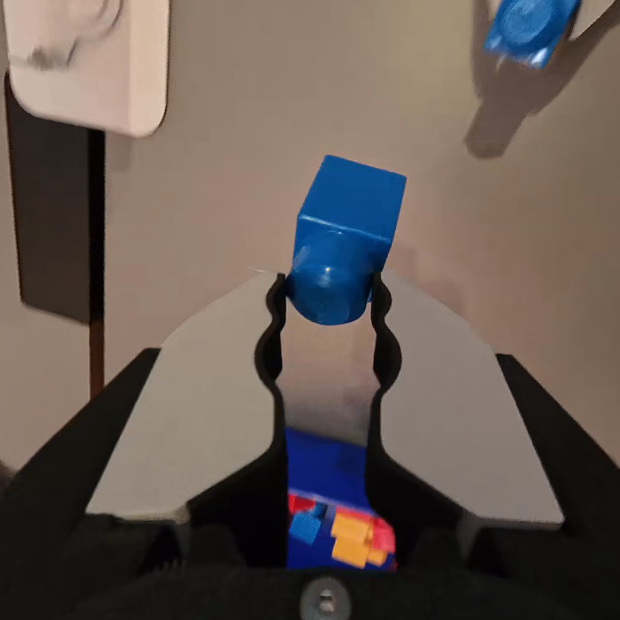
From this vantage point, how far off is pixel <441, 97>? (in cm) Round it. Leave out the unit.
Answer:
34
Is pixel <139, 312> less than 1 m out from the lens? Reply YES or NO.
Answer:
YES.
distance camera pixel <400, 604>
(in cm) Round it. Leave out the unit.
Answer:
5
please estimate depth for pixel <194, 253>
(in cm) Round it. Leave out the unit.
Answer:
45
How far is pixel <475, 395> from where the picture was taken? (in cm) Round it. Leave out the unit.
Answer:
8
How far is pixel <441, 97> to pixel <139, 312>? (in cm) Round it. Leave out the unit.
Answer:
38
